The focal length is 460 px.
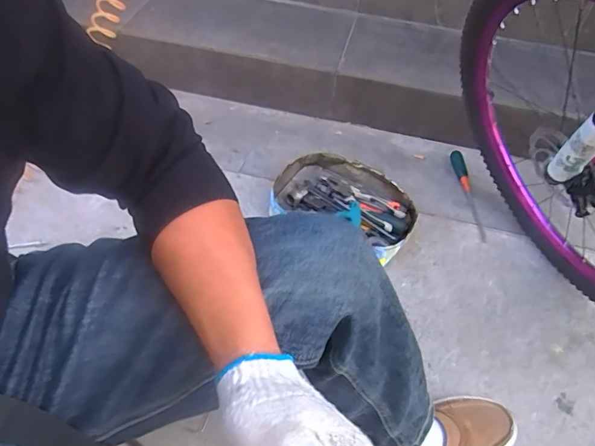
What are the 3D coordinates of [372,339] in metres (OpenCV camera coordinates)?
(0.077, 0.118, 0.469)

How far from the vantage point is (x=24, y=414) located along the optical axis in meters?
0.38

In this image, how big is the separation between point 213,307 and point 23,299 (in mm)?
214

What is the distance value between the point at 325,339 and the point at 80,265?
0.798 feet

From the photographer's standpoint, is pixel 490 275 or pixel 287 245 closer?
pixel 287 245

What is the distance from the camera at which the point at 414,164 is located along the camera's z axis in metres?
1.17

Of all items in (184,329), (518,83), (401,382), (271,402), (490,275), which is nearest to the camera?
(271,402)

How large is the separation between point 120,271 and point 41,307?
8.0 cm

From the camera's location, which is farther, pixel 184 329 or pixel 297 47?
pixel 297 47

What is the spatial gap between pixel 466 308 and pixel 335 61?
0.68 meters

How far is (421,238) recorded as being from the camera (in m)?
1.00

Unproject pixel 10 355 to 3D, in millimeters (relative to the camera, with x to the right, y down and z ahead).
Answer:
(-248, 115, 398)

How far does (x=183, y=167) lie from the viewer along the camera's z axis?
0.40 metres

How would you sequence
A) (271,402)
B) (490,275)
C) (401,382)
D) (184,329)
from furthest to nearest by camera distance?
(490,275), (401,382), (184,329), (271,402)

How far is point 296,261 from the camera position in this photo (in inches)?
15.41

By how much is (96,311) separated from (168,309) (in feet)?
0.21

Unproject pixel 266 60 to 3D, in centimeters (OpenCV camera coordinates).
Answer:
(-8.1, -42.5, 120.1)

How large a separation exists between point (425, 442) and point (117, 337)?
1.593 ft

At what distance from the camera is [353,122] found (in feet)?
4.08

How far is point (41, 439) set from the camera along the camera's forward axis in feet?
1.27

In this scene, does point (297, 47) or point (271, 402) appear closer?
point (271, 402)

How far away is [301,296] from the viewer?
397mm

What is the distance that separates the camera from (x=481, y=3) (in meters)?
0.78
